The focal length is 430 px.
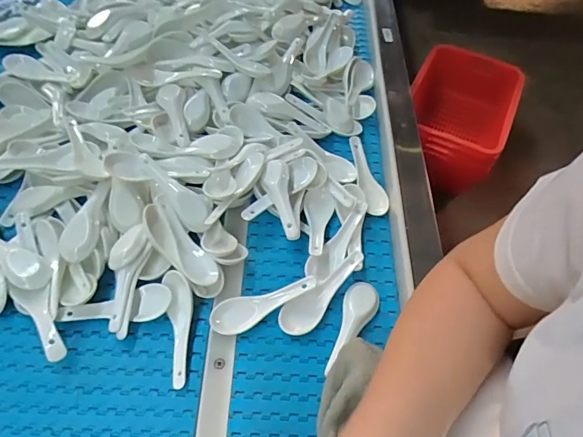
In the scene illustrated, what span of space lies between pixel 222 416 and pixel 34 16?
69.6 cm

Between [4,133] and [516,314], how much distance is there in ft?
2.144

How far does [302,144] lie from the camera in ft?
1.924

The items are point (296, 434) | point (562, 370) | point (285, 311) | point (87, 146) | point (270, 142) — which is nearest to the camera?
point (562, 370)

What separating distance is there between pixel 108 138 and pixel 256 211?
0.771 ft

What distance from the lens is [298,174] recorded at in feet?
1.872

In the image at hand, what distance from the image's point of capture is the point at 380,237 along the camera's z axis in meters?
0.569

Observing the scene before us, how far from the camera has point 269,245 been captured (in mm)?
550

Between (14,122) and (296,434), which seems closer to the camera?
(296,434)

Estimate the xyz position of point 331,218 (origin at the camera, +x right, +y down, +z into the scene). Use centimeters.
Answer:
(5.3, 0.0, 57.1)

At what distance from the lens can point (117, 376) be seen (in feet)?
1.480

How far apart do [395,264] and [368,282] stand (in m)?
0.042

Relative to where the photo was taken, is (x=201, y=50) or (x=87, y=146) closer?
(x=87, y=146)

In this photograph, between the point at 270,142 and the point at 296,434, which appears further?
the point at 270,142

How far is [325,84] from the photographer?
67.7 centimetres

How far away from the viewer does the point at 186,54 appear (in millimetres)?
659

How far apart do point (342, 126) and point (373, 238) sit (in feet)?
0.613

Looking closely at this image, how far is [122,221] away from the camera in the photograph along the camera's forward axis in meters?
0.516

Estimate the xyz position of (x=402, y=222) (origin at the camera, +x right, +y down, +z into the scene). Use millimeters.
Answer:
(138, 5, 534)

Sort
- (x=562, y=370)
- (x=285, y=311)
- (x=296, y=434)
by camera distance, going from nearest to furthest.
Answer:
1. (x=562, y=370)
2. (x=296, y=434)
3. (x=285, y=311)

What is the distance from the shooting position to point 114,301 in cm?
47.3

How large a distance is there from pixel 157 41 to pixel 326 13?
0.297 metres

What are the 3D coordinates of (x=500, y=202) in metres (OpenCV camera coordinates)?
(0.828, -0.062, 1.703)
